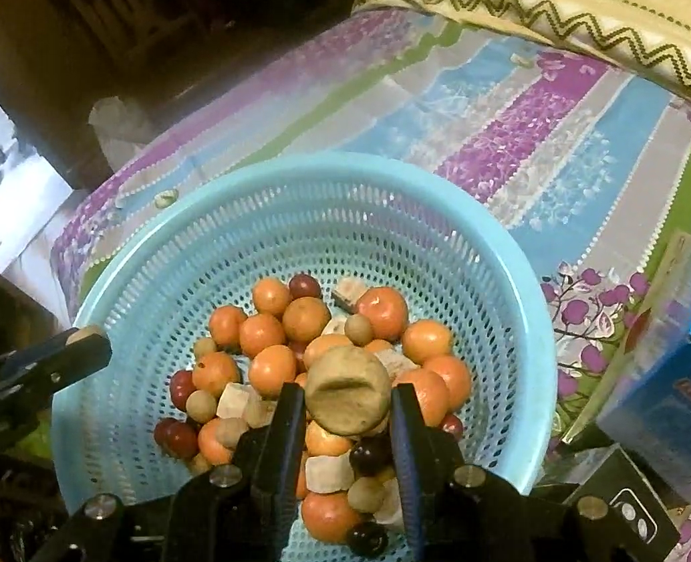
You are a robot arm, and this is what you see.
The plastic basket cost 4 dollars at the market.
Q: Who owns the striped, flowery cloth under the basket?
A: I can't tell from the photo who owns the cloth.
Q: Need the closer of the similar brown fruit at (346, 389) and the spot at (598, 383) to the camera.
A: similar brown fruit at (346, 389)
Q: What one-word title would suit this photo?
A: Gripping
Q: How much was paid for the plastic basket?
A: 4 dollars
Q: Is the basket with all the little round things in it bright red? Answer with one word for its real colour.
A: Blue
